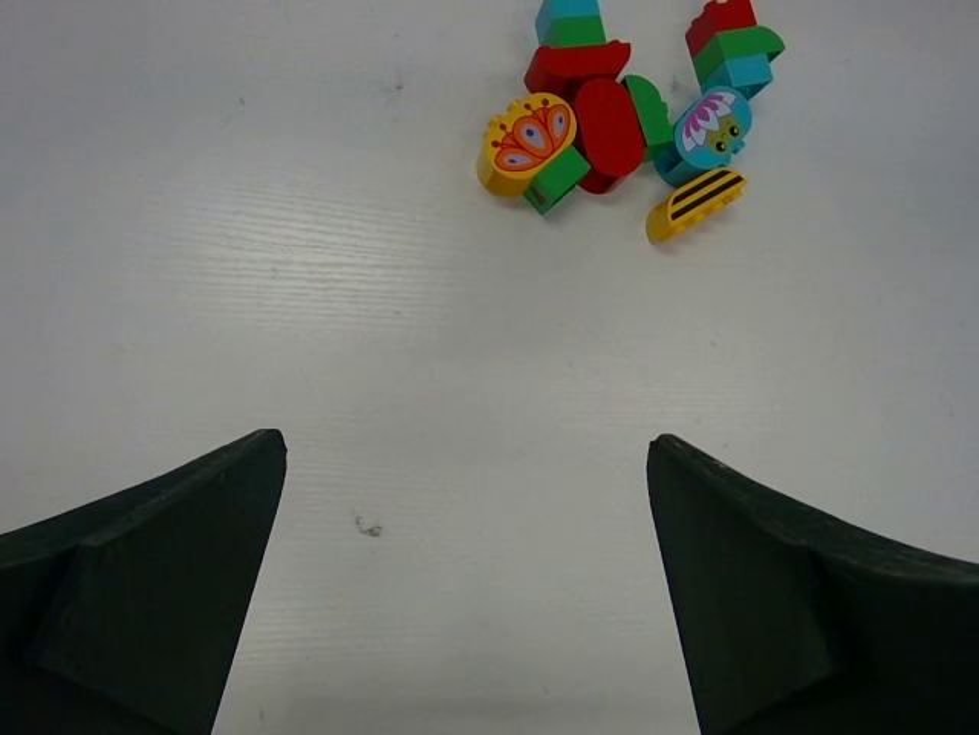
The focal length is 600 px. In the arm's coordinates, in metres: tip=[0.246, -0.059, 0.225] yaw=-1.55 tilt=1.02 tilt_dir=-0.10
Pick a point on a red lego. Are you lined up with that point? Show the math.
Red lego: pixel (609, 141)
Going straight down, the gripper lands at: (402, 448)
Gap right in the image ≈ 0.117 m
Gap up in the image ≈ 0.185 m
Image right, in the arm's axes = (cos(yaw), sin(yaw)) = (cos(-1.55), sin(-1.55)) = (0.021, -1.000)
Image up, in the arm's axes = (-sin(yaw), cos(yaw)) = (1.000, 0.021)
Move = gap right × image right + gap up × image up = 0.117 × (0.021, -1.000) + 0.185 × (1.000, 0.021) = (0.187, -0.113) m
Target = tip + move = (0.246, -0.059) + (0.187, -0.113) = (0.433, -0.172) m
Distance to move = √(0.187² + (-0.113)²) = 0.218 m
Lined up (within 0.02 m)? 0.218 ≥ 0.02, so no
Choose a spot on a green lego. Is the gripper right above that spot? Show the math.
Green lego: pixel (562, 175)
Going straight down, the gripper lands at: (402, 448)
Gap right in the image ≈ 0.087 m
Gap up in the image ≈ 0.160 m
Image right, in the arm's axes = (cos(yaw), sin(yaw)) = (cos(-1.55), sin(-1.55)) = (0.021, -1.000)
Image up, in the arm's axes = (-sin(yaw), cos(yaw)) = (1.000, 0.021)
Move = gap right × image right + gap up × image up = 0.087 × (0.021, -1.000) + 0.160 × (1.000, 0.021) = (0.162, -0.084) m
Target = tip + move = (0.246, -0.059) + (0.162, -0.084) = (0.408, -0.143) m
Distance to move = √(0.162² + (-0.084)²) = 0.182 m
Lined up (within 0.02 m)? 0.182 ≥ 0.02, so no
